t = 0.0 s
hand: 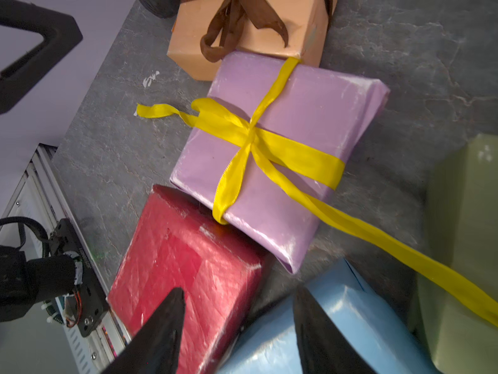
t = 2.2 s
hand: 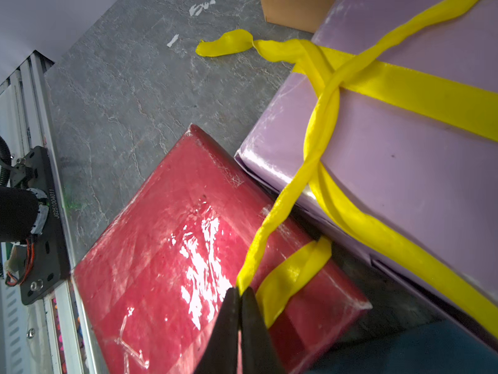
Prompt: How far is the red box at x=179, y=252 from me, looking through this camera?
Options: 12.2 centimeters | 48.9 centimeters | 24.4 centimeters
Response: 12.2 centimeters

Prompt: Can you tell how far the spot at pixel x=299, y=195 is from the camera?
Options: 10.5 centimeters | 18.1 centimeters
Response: 10.5 centimeters

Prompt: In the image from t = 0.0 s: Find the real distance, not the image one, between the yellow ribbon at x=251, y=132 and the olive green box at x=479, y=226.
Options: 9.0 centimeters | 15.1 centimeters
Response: 15.1 centimeters

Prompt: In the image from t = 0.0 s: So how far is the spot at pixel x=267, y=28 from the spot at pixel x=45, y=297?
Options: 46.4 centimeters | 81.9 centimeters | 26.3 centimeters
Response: 46.4 centimeters

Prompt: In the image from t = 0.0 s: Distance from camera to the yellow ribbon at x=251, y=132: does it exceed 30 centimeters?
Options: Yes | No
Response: No

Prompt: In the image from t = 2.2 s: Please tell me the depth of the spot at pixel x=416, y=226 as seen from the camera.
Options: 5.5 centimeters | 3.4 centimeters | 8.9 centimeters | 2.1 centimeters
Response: 8.9 centimeters

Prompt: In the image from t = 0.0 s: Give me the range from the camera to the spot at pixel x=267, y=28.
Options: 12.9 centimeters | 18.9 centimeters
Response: 18.9 centimeters

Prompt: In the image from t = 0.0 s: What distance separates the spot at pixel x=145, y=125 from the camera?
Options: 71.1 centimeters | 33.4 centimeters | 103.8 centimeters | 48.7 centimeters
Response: 33.4 centimeters

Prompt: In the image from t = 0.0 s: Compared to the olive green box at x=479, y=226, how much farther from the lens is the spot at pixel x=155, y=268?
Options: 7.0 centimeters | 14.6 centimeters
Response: 7.0 centimeters

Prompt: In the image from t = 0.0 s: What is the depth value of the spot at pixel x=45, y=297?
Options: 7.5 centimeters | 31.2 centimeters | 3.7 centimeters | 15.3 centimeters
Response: 31.2 centimeters

